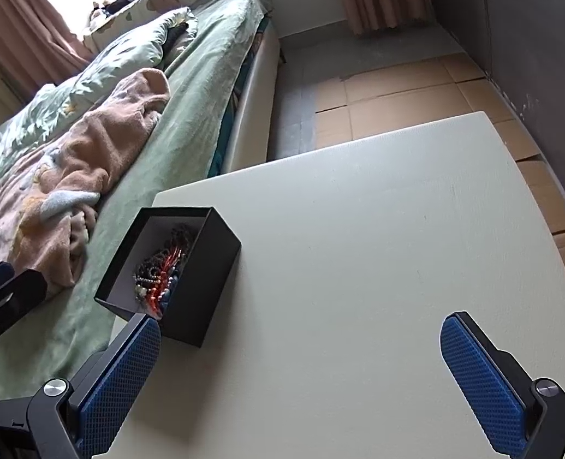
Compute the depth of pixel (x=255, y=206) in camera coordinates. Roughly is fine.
Roughly 0.36 m
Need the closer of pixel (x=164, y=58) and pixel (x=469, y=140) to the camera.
Pixel (x=469, y=140)
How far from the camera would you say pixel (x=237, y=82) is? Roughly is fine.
Roughly 0.90 m
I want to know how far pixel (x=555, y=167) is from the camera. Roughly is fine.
Roughly 0.65 m
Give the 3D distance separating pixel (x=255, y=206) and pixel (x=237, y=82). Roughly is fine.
Roughly 0.68 m
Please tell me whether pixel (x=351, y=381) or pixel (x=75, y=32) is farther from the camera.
Pixel (x=75, y=32)
